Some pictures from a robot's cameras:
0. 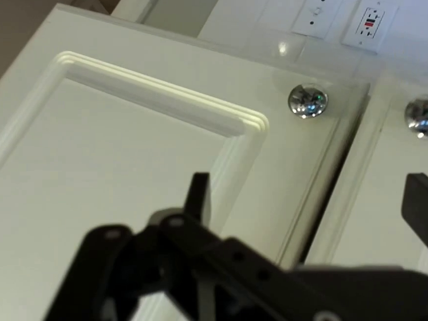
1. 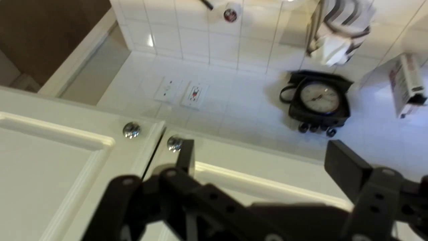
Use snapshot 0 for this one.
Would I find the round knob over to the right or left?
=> right
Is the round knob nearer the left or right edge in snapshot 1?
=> left
